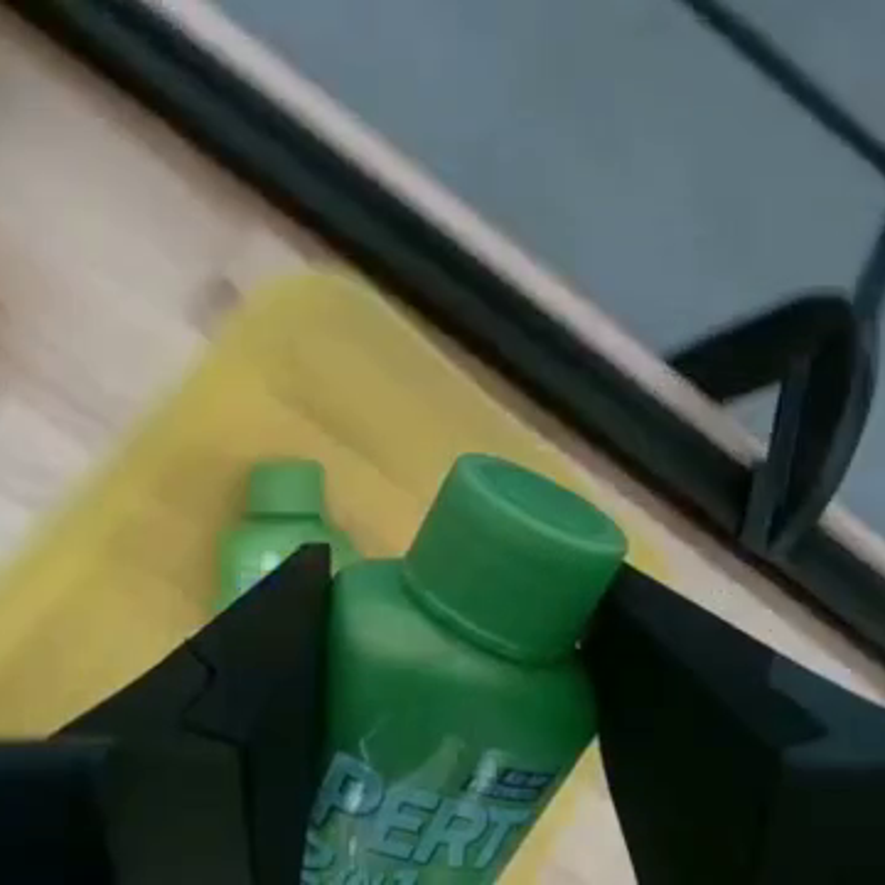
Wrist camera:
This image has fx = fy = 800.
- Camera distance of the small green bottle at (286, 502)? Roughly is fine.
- Around 0.21 m.
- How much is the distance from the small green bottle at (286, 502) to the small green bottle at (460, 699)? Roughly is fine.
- Around 0.13 m.
